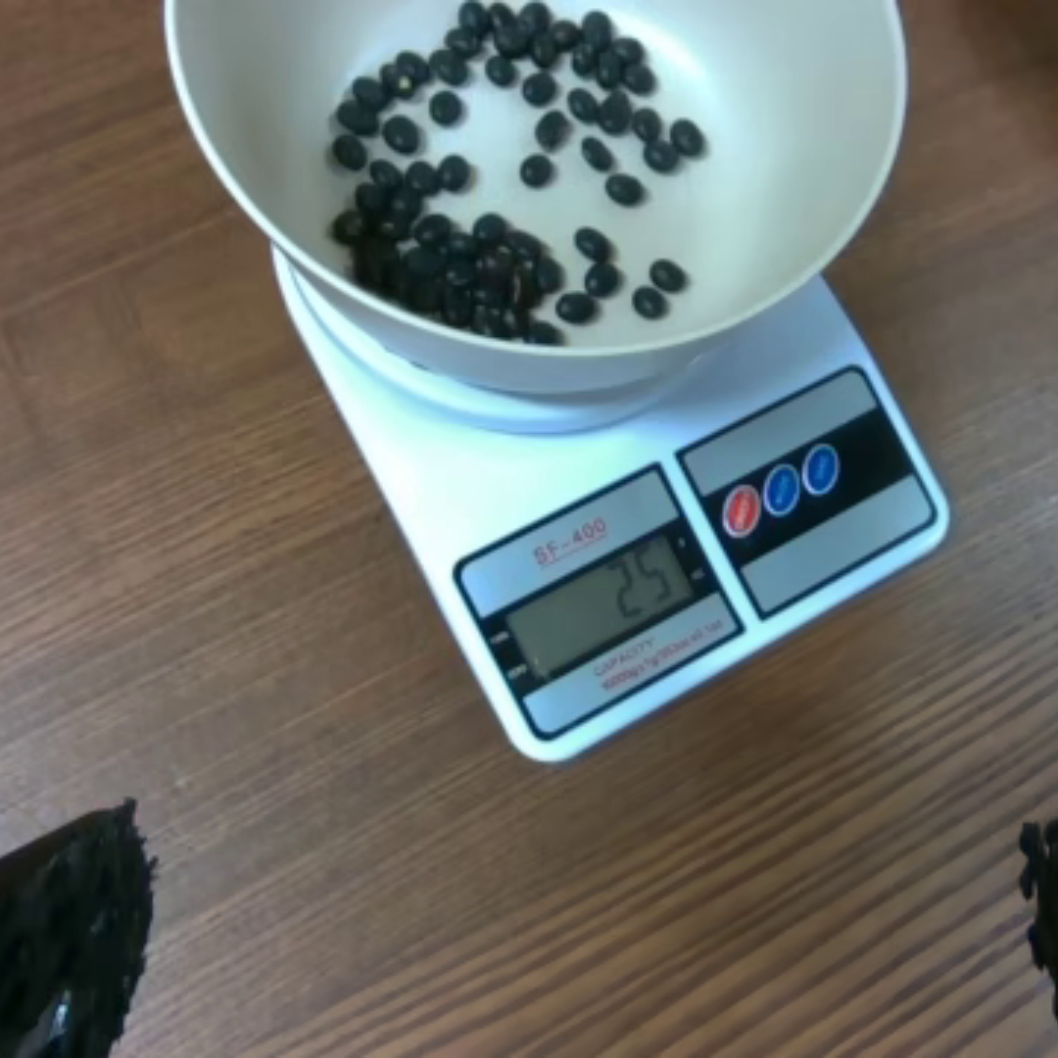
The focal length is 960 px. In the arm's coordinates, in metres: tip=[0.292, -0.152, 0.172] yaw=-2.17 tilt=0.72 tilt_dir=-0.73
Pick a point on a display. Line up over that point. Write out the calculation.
Display: pixel (633, 586)
Spot straight below the gripper: (532, 811)
Error right in the image ≈ 0.026 m
Error up in the image ≈ 0.063 m
Image right, in the arm's axes = (cos(yaw), sin(yaw)) = (cos(-2.17), sin(-2.17)) = (-0.564, -0.826)
Image up, in the arm's axes = (-sin(yaw), cos(yaw)) = (0.826, -0.564)
Move = error right * image right + error up * image up = 0.026 * (-0.564, -0.826) + 0.063 * (0.826, -0.564) = (0.037, -0.057) m
New position = tip + move = (0.292, -0.152) + (0.037, -0.057) = (0.329, -0.209) m
Distance to move = sqrt(0.037^2 + (-0.057)^2) = 0.068 m
Lined up before the move (within 0.02 m)? 0.068 >= 0.02, so no
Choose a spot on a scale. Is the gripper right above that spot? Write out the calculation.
Scale: pixel (648, 524)
Spot straight below the gripper: (532, 811)
Error right in the image ≈ 0.030 m
Error up in the image ≈ 0.081 m
Image right, in the arm's axes = (cos(yaw), sin(yaw)) = (cos(-2.17), sin(-2.17)) = (-0.564, -0.826)
Image up, in the arm's axes = (-sin(yaw), cos(yaw)) = (0.826, -0.564)
Move = error right * image right + error up * image up = 0.030 * (-0.564, -0.826) + 0.081 * (0.826, -0.564) = (0.050, -0.070) m
New position = tip + move = (0.292, -0.152) + (0.050, -0.070) = (0.342, -0.222) m
Distance to move = sqrt(0.050^2 + (-0.070)^2) = 0.086 m
Lined up (within 0.02 m)? 0.086 >= 0.02, so no
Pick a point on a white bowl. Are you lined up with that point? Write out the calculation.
White bowl: pixel (777, 69)
Spot straight below the gripper: (532, 811)
Error right in the image ≈ 0.060 m
Error up in the image ≈ 0.203 m
Image right, in the arm's axes = (cos(yaw), sin(yaw)) = (cos(-2.17), sin(-2.17)) = (-0.564, -0.826)
Image up, in the arm's axes = (-sin(yaw), cos(yaw)) = (0.826, -0.564)
Move = error right * image right + error up * image up = 0.060 * (-0.564, -0.826) + 0.203 * (0.826, -0.564) = (0.134, -0.164) m
New position = tip + move = (0.292, -0.152) + (0.134, -0.164) = (0.426, -0.316) m
Distance to move = sqrt(0.134^2 + (-0.164)^2) = 0.212 m
Lined up (within 0.02 m)? 0.212 >= 0.02, so no
